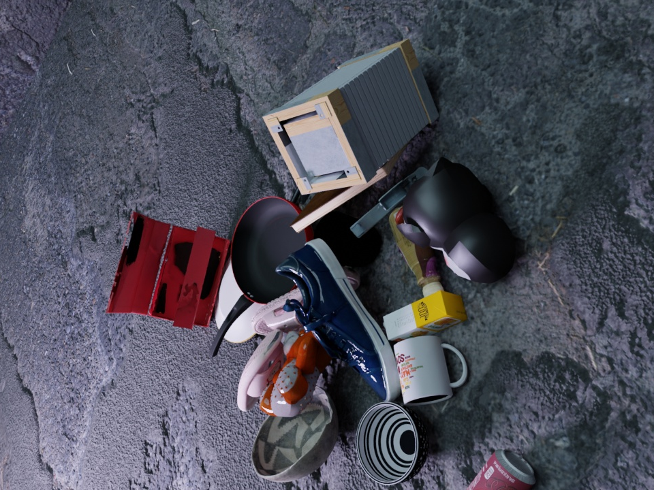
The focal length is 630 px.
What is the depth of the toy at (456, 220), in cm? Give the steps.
Edges: (411, 185), (515, 259)
Physical size parallel to the image plane ≈ 18.9 cm
Apparent size = sqrt((515 - 411)^2 + (259 - 185)^2) = 128 px
Distance from the camera = focal length * physical size / apparent size = 630 * 18.9 / 128 = 93.0 cm
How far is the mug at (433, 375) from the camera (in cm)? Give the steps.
Edges: (397, 370), (468, 370)
Physical size parallel to the image plane ≈ 10.8 cm
Apparent size = 468 - 397 = 71 px
Distance from the camera = focal length * physical size / apparent size = 630 * 10.8 / 71 = 95.8 cm
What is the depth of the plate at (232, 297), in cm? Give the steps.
Edges: (229, 260), (238, 343)
Physical size parallel to the image plane ≈ 17.8 cm
Apparent size = sqrt((238 - 229)^2 + (343 - 260)^2) = 83 px
Distance from the camera = focal length * physical size / apparent size = 630 * 17.8 / 83 = 135.1 cm
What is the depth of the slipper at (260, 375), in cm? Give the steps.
Edges: (284, 333), (237, 404)
Physical size parallel to the image plane ≈ 15.9 cm
Apparent size = sqrt((284 - 237)^2 + (404 - 333)^2) = 85 px
Distance from the camera = focal length * physical size / apparent size = 630 * 15.9 / 85 = 117.8 cm
